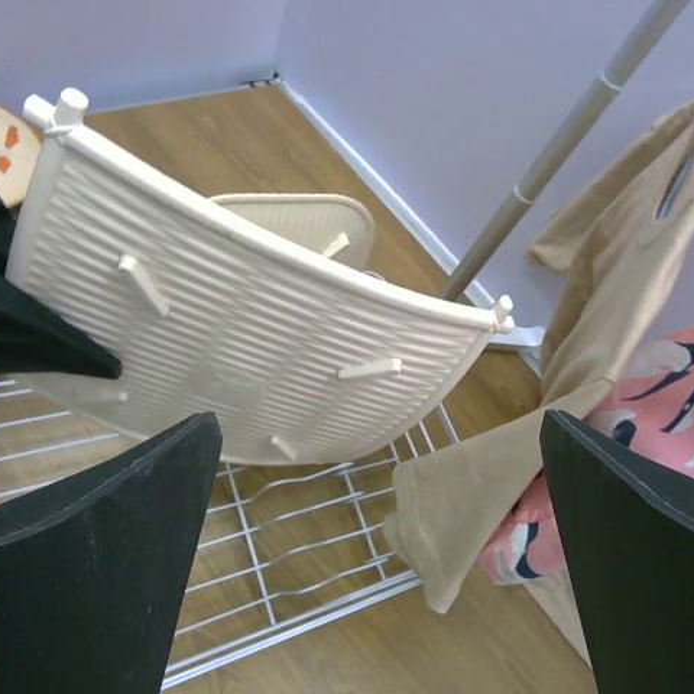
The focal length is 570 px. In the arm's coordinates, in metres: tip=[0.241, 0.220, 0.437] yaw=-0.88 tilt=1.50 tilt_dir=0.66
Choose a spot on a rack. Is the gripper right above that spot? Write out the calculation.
Rack: at (295, 557)
Spot straight below the gripper: (212, 653)
Offset right in the picture ~ 0.062 m
Offset up in the picture ~ 0.084 m
Picture right, in the arm's axes = (cos(yaw), sin(yaw)) = (cos(-0.88), sin(-0.88)) = (0.637, -0.771)
Picture up, in the arm's axes = (-sin(yaw), cos(yaw)) = (0.771, 0.637)
Move = offset right * picture right + offset up * picture up = 0.062 * (0.637, -0.771) + 0.084 * (0.771, 0.637) = (0.104, 0.006) m
Target = tip + move = (0.241, 0.220) + (0.104, 0.006) = (0.345, 0.226) m
Length of the move = sqrt(0.104**2 + 0.006**2) = 0.104 m
Lined up (within 0.02 m)? 0.104 >= 0.02, so no
